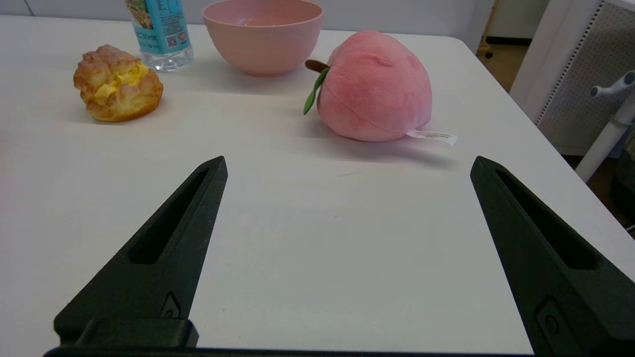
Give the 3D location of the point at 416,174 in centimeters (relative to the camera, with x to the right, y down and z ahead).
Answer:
(8.5, -0.5, 27.5)

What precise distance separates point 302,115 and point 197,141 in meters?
0.112

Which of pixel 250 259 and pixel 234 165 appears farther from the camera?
pixel 234 165

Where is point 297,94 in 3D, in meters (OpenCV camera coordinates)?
(-0.025, -0.104, 0.390)

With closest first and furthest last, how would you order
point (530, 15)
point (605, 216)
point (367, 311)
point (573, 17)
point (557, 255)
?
point (557, 255) → point (367, 311) → point (605, 216) → point (573, 17) → point (530, 15)

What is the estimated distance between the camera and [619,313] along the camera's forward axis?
2.60 inches

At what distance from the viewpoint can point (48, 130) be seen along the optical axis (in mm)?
311

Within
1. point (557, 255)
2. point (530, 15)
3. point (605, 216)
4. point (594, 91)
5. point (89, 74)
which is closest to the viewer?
point (557, 255)

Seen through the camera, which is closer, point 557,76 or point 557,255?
point 557,255

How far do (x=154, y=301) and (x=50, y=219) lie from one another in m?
0.215

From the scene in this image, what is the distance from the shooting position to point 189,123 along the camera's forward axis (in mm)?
331

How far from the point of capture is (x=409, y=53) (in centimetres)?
28.7

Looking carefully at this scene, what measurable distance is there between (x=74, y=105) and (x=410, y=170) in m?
0.367

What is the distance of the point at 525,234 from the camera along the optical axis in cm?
9.0

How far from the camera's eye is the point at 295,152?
29.4 cm

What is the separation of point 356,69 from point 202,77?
0.805 feet

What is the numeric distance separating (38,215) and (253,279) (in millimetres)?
167

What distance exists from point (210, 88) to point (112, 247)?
0.246m

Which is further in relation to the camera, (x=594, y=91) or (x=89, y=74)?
(x=594, y=91)

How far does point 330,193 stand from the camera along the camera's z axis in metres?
0.253

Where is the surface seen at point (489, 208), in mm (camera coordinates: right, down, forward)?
(60, 10, 112)

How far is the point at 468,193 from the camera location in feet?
0.845

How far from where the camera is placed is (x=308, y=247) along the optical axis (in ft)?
0.696
